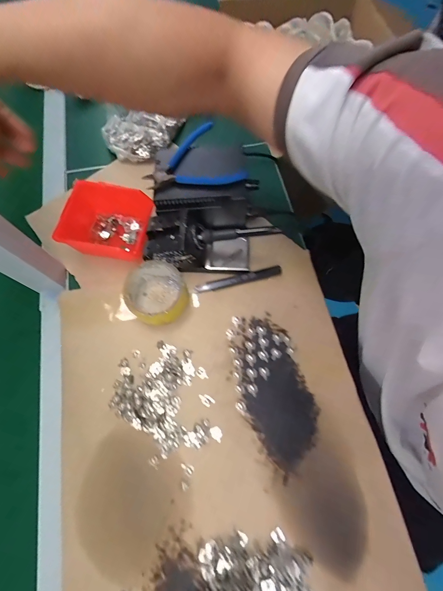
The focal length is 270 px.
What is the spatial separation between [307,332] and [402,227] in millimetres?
235

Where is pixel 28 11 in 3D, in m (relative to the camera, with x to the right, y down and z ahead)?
(-0.162, -0.238, 0.227)

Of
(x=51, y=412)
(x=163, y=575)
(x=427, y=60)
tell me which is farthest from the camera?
(x=51, y=412)

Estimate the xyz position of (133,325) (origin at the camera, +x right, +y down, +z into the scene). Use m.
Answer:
(-0.135, 0.046, 0.414)

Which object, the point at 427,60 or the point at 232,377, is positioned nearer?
the point at 427,60

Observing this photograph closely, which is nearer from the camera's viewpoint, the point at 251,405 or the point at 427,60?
the point at 427,60

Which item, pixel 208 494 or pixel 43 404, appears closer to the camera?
pixel 208 494

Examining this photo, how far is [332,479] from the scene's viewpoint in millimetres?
345

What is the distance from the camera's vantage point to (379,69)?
184 mm

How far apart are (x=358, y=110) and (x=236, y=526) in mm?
441

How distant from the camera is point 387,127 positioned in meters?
0.173

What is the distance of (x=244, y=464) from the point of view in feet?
1.160

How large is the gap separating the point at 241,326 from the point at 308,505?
0.239 m

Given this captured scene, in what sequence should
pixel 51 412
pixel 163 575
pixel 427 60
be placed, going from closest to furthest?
pixel 427 60 < pixel 163 575 < pixel 51 412

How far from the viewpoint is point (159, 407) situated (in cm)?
37.2

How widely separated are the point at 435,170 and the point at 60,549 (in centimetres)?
52.1

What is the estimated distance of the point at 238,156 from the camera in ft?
1.504

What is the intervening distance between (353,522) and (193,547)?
19.6cm

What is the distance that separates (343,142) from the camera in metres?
0.209

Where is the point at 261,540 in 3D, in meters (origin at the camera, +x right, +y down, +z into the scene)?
(0.048, 0.294, 0.327)

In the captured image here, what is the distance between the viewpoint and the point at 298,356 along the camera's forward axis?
40.3cm

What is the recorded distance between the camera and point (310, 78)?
208 millimetres

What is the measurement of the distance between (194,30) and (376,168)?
20.6cm
